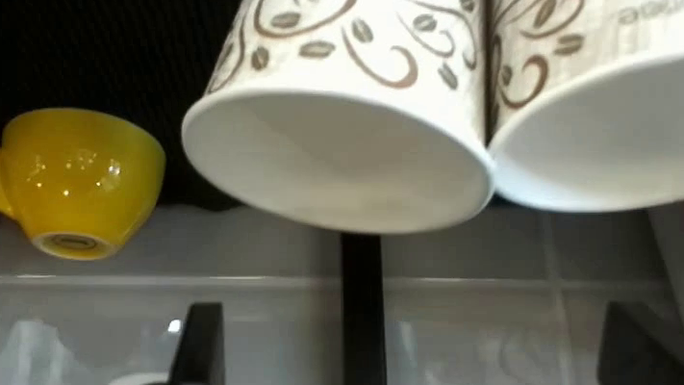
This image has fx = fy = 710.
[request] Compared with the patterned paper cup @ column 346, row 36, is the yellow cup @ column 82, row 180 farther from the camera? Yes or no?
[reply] Yes
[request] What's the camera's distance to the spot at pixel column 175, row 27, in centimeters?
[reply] 31.2 cm
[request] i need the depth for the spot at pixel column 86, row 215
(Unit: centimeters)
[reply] 37.3 cm
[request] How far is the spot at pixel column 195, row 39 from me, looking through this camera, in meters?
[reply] 0.321 m
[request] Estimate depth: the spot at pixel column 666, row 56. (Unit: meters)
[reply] 0.155 m
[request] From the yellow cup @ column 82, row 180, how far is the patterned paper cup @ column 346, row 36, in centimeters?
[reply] 24.7 cm
